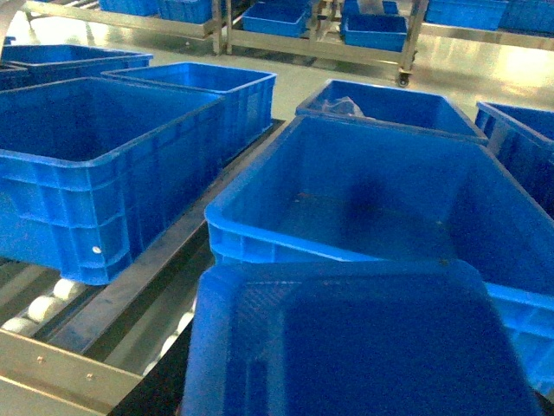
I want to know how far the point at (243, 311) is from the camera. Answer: 76 mm
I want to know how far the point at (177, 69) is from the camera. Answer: 1052 mm
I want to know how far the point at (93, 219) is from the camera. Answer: 387 mm
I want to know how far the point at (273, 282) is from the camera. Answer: 81 mm
